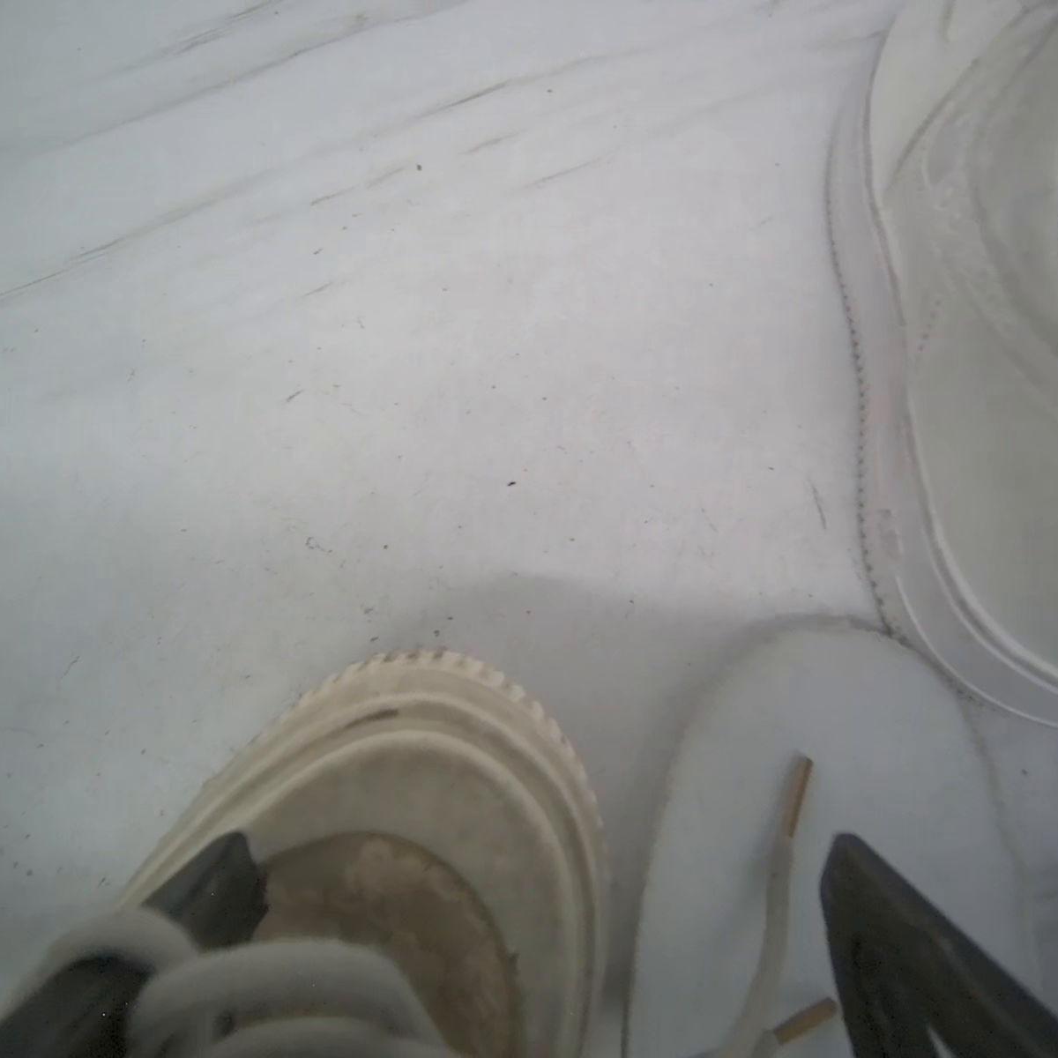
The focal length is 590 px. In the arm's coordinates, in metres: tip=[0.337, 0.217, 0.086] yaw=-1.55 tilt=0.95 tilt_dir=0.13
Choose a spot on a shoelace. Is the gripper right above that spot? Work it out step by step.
Shoelace: at (249, 986)
Going straight down, the gripper lands at: (581, 865)
Gap right in the image: about -0.040 m
Gap up in the image: about -0.015 m
Image right, in the arm's axes = (cos(yaw), sin(yaw)) = (cos(-1.55), sin(-1.55)) = (0.021, -1.000)
Image up, in the arm's axes = (-sin(yaw), cos(yaw)) = (1.000, 0.021)
Move = gap right * image right + gap up * image up = -0.040 * (0.021, -1.000) + (-0.015) * (1.000, 0.021) = (-0.016, 0.040) m
New position = tip + move = (0.337, 0.217) + (-0.016, 0.040) = (0.321, 0.257) m
Length of the move = sqrt((-0.016)^2 + 0.040^2) = 0.043 m
Lined up (within 0.02 m)? 0.043 >= 0.02, so no
